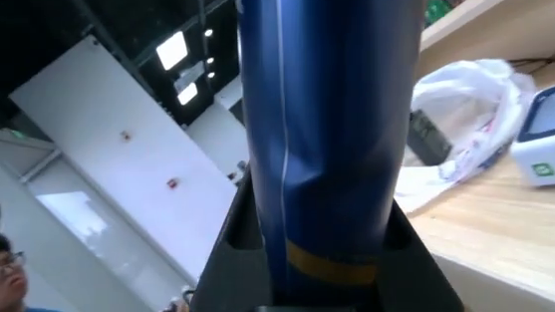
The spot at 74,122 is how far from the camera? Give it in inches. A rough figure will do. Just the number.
119
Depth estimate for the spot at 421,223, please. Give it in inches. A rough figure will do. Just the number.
20
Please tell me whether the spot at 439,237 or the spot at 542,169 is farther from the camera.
spot at 439,237
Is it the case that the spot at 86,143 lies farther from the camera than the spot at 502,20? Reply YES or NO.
YES.
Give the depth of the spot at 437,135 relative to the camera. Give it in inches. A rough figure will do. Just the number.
24
